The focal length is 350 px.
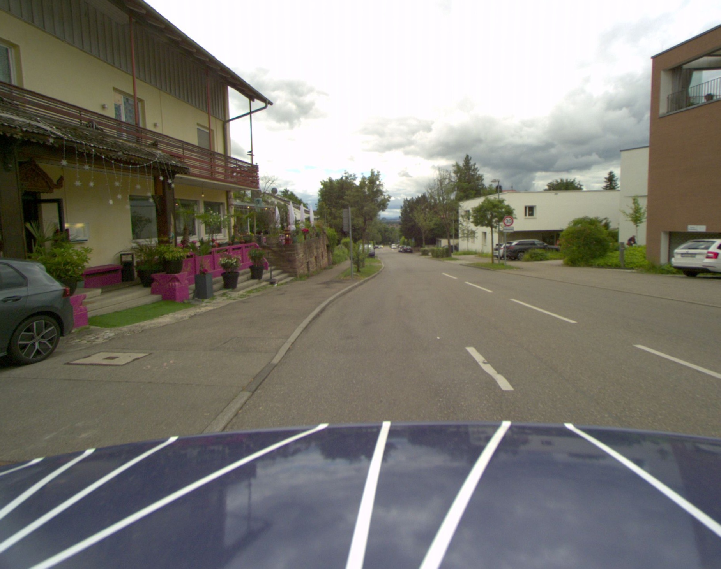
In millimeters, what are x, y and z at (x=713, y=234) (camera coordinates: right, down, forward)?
(16830, -2328, 15459)

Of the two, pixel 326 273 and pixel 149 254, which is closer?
pixel 149 254

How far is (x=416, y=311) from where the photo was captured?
985 centimetres

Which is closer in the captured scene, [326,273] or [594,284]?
[594,284]

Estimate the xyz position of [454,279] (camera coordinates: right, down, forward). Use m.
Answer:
(5.02, -0.33, 18.48)

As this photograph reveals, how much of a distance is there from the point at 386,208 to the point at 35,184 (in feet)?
59.1

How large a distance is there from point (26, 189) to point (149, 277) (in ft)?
10.3

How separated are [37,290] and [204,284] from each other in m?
5.34

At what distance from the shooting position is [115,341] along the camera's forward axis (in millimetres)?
6984

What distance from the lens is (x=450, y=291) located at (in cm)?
1348

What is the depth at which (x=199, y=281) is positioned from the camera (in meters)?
10.7

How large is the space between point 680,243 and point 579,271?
5.43 meters

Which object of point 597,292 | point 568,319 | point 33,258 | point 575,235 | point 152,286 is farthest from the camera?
point 575,235

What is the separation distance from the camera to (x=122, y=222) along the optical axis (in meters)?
10.9

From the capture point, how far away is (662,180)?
17394mm

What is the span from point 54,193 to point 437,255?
116 ft

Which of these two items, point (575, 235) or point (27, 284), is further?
point (575, 235)

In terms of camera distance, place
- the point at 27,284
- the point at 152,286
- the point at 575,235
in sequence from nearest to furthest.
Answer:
the point at 27,284 < the point at 152,286 < the point at 575,235

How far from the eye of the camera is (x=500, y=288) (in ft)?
46.9

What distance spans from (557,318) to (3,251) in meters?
10.9

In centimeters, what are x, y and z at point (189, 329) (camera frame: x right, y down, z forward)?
(-345, 88, 770)

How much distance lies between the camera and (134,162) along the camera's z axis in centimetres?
845

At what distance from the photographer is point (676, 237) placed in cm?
1712
